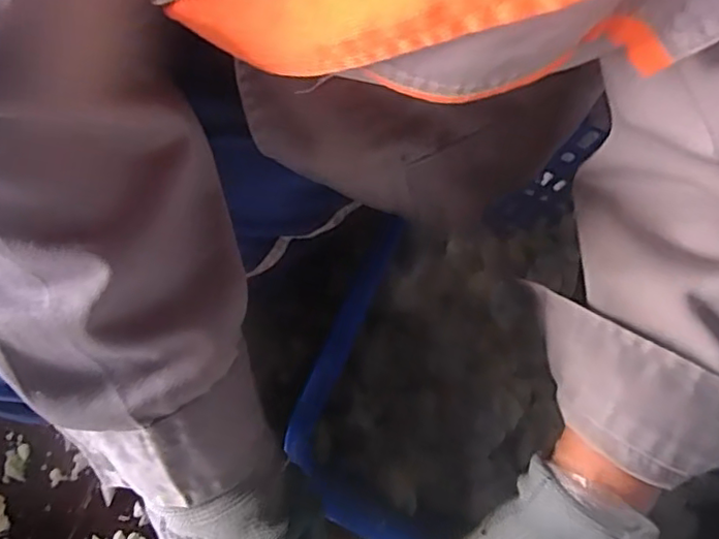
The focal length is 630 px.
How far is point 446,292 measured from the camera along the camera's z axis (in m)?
0.66

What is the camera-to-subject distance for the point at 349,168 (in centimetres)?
31.5

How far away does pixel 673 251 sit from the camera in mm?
320

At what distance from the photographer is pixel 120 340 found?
24.7 cm

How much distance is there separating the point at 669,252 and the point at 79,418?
0.910 feet

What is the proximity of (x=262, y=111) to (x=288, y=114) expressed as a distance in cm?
1.2

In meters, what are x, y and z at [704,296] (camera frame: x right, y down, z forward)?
(0.150, 0.013, 0.310)

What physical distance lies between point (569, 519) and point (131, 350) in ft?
0.70

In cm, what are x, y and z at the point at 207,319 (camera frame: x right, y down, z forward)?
(-6.8, 2.2, 27.0)

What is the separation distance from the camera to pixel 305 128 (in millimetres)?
304

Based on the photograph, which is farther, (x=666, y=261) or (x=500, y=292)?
(x=500, y=292)

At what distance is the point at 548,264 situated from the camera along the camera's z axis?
64.9 cm

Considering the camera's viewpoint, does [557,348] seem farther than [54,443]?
No

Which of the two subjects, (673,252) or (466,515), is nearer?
(673,252)

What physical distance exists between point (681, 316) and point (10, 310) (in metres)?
0.29

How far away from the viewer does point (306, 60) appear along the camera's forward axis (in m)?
0.20

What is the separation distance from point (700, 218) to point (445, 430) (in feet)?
1.17

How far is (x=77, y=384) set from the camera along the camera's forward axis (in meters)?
0.25

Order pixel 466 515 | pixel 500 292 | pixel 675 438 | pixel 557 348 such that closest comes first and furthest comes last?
pixel 675 438 < pixel 557 348 < pixel 466 515 < pixel 500 292

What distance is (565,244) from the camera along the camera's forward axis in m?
0.64

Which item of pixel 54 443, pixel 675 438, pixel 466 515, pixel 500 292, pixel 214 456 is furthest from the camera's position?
pixel 500 292

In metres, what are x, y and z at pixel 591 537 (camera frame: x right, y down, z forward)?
(0.103, 0.123, 0.304)

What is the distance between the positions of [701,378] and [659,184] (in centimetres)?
9.3
